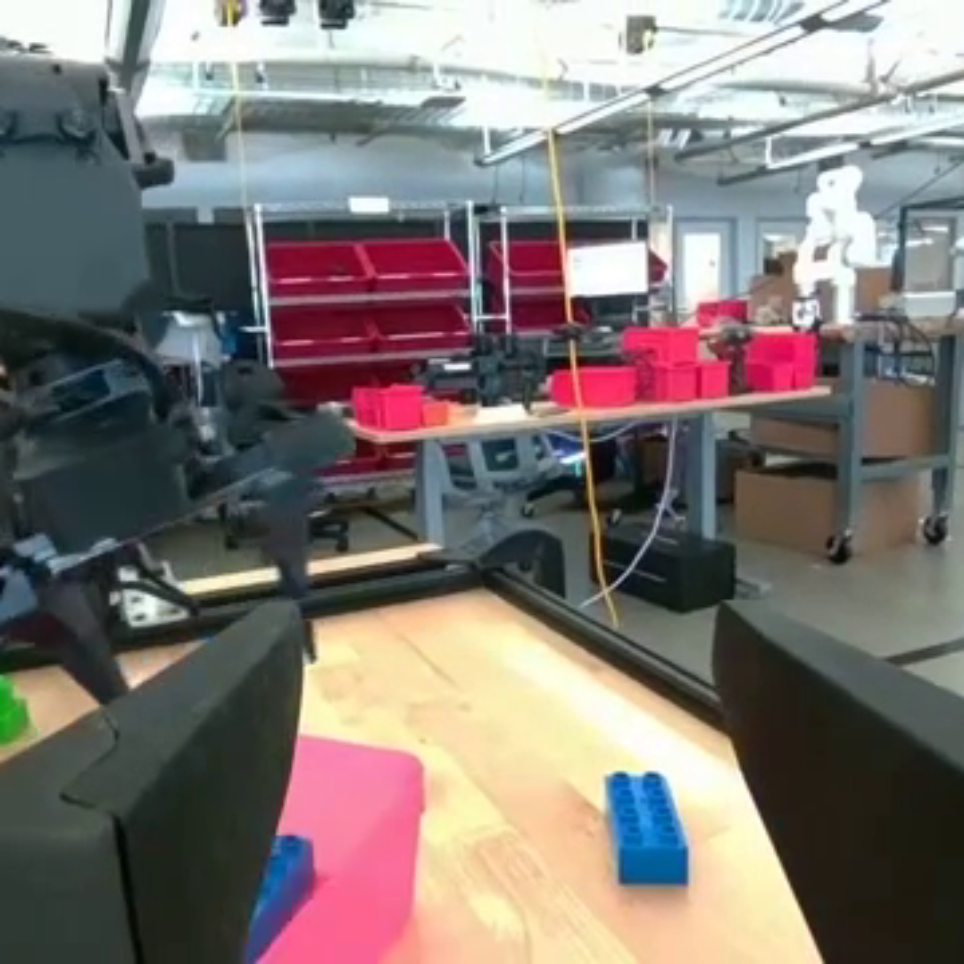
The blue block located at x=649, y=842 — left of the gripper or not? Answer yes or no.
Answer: No.
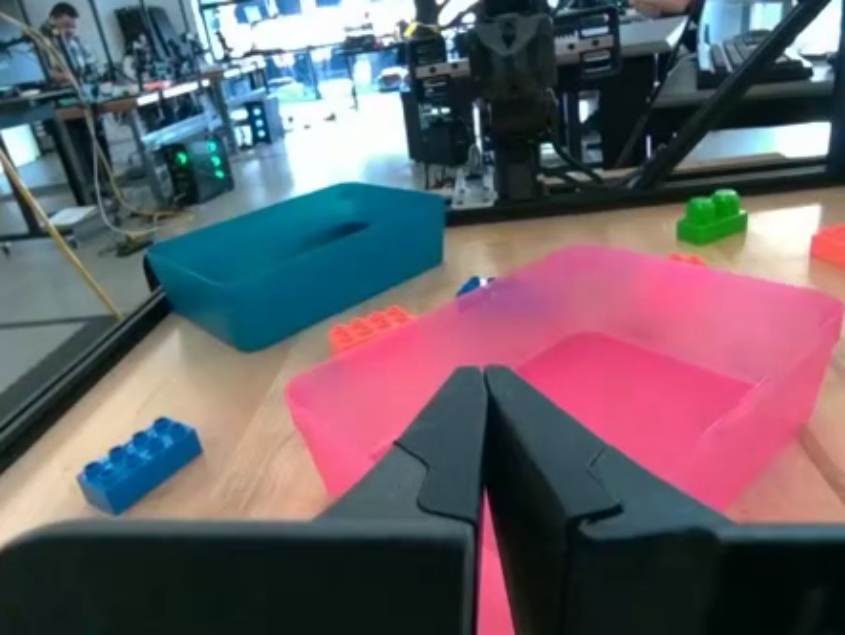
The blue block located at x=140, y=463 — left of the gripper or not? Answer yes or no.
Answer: Yes.
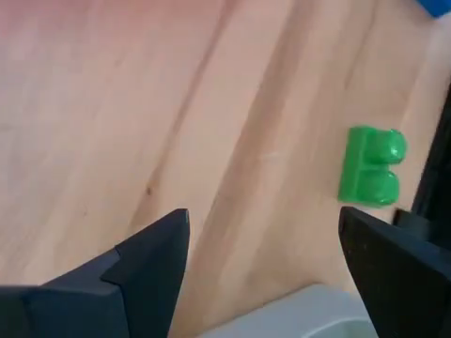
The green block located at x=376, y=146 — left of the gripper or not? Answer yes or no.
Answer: No.
